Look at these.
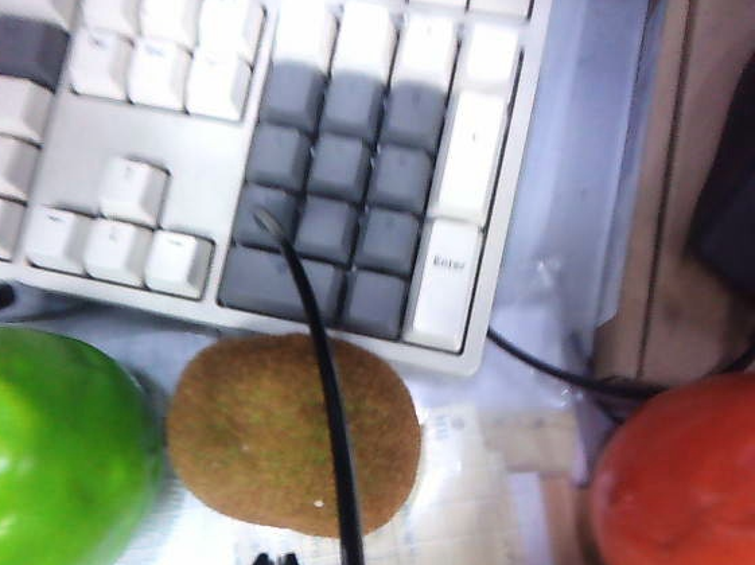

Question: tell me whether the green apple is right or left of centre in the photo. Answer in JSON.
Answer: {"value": "left"}

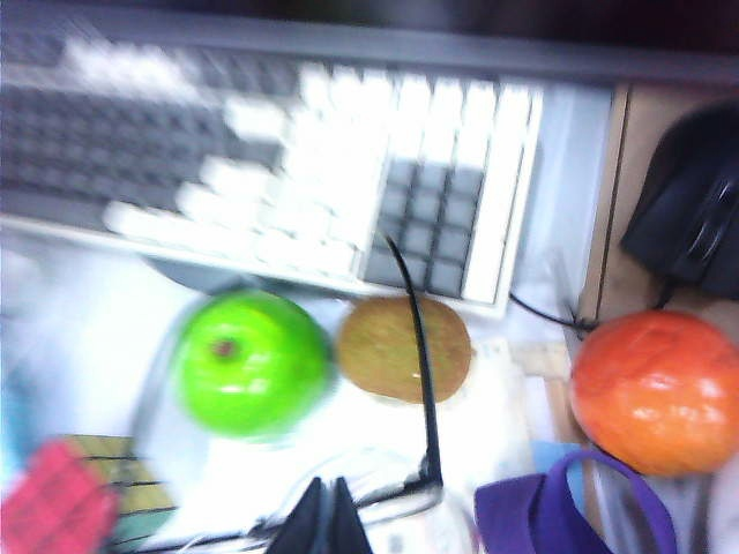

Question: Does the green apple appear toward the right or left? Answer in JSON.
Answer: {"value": "left"}

